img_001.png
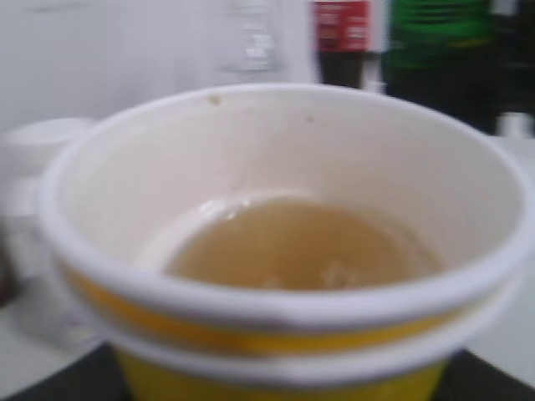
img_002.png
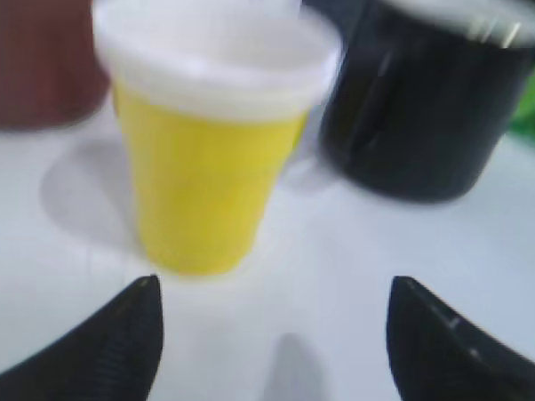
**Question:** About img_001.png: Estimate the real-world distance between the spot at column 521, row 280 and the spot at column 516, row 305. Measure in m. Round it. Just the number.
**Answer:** 0.02

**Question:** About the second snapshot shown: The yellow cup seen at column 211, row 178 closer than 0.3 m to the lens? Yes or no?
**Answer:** Yes.

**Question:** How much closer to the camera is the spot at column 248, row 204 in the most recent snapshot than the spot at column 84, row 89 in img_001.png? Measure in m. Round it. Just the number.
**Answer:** 0.21

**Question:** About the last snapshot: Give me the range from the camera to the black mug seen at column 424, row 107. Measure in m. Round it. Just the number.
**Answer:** 0.19

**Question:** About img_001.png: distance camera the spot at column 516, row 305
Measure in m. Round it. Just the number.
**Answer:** 0.24

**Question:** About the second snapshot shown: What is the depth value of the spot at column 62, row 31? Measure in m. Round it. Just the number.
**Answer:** 0.19

